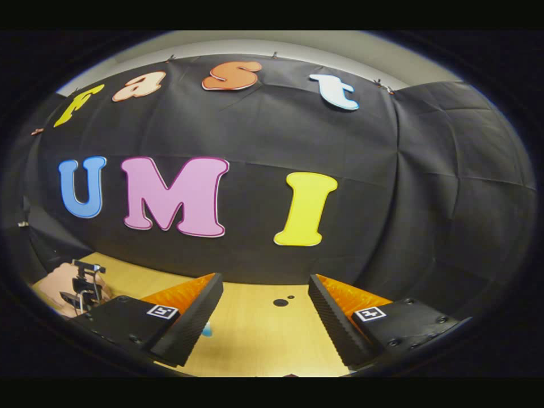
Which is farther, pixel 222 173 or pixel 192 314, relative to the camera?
pixel 222 173

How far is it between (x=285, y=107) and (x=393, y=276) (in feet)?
2.71

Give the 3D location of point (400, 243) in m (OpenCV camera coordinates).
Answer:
(0.522, 0.163, 0.516)

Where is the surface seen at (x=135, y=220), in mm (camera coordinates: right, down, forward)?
(-490, 55, 462)

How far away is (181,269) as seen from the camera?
0.54m

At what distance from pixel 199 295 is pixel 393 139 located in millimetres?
809

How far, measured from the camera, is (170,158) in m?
0.44

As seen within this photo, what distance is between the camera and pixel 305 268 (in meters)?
0.59

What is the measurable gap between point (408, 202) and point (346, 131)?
393 millimetres

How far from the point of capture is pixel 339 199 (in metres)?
0.54

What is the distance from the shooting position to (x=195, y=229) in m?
0.50

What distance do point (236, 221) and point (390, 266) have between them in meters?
0.64

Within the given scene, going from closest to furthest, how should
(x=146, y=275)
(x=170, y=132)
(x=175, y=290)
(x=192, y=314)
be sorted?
(x=192, y=314)
(x=175, y=290)
(x=170, y=132)
(x=146, y=275)

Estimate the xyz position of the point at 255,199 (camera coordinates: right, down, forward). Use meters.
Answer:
(-0.047, -0.014, 0.505)

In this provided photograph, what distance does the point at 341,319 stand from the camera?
6.6cm

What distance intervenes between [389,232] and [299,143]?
524mm

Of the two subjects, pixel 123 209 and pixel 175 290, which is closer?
pixel 175 290

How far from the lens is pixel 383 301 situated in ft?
0.24

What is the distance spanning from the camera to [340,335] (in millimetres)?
58

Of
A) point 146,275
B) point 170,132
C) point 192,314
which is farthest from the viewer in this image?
point 146,275

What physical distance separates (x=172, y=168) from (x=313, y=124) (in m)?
0.46

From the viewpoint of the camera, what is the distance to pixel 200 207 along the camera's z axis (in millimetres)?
486

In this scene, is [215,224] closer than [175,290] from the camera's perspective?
No
